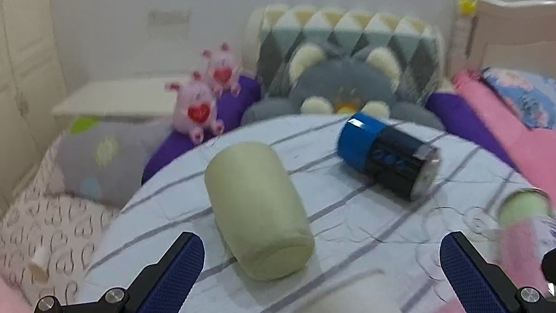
Question: How long is the pale green cup seen at (257, 208) in metres?
Answer: 0.123

Question: From this vantage point, how far off is the pale green cup seen at (257, 208) in metres?
Answer: 0.212

